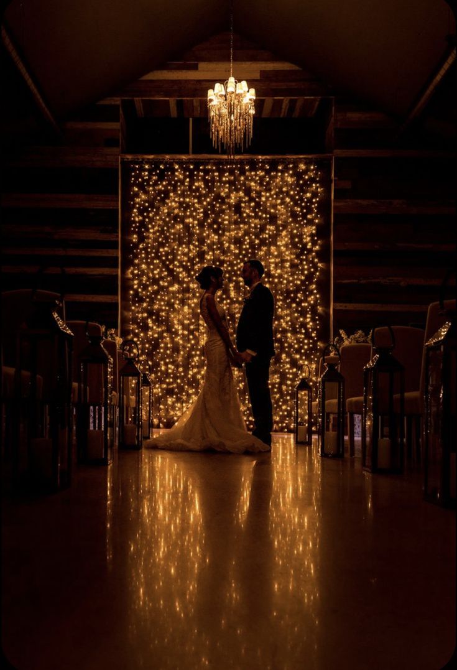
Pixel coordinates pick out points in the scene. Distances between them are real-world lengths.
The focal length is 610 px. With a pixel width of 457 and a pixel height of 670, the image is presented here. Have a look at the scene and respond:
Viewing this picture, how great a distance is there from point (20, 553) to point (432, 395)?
1499 mm

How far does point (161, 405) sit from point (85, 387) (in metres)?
5.06

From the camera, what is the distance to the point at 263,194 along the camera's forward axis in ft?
27.1

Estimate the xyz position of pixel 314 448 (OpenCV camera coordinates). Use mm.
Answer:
(712, 933, 5020)

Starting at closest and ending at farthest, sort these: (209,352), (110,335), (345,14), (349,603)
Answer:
(349,603) < (209,352) < (345,14) < (110,335)

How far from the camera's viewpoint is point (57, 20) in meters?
6.00

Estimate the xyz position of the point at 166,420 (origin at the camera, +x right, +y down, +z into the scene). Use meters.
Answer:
(-0.83, 1.13, 8.09)

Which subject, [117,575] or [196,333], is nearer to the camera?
[117,575]

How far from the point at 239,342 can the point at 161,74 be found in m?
4.87

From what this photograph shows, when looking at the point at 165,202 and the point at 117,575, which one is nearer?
the point at 117,575

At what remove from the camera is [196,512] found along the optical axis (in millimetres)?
1950

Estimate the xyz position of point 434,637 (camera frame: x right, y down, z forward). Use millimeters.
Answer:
(332, 489, 982)

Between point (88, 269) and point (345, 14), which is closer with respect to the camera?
point (345, 14)

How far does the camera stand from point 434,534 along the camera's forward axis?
1577 millimetres

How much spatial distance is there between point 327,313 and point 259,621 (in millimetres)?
7295

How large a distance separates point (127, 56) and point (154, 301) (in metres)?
3.06

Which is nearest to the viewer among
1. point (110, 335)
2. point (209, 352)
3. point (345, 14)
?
point (209, 352)

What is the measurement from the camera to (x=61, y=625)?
3.24 ft

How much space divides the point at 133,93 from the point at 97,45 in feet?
4.68

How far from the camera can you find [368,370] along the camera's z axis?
3152 mm

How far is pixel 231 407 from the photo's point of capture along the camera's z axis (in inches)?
199

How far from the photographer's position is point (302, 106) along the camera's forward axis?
8398 mm

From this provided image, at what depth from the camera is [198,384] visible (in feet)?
26.5
